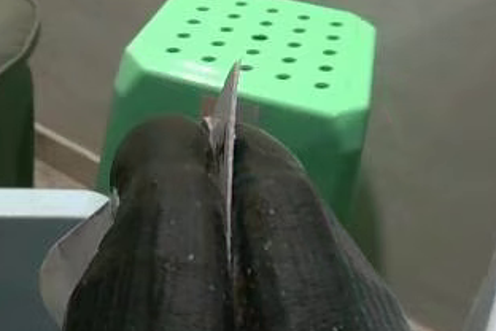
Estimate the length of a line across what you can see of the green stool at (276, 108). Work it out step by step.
True size ≈ 25.1 cm
Opposite edges: (117, 79), (366, 125)
Apparent size = √((366 - 117)² + (125 - 79)²) = 253 px
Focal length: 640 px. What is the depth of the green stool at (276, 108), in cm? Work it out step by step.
Depth = focal length · true size / apparent size = 640 · 25.1 / 253 = 63.5 cm
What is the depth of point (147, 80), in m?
0.650
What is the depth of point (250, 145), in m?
0.084
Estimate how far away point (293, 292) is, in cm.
6.0
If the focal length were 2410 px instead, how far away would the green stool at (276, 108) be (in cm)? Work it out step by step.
Depth = focal length · true size / apparent size = 2410 · 25.1 / 253 = 239.1 cm
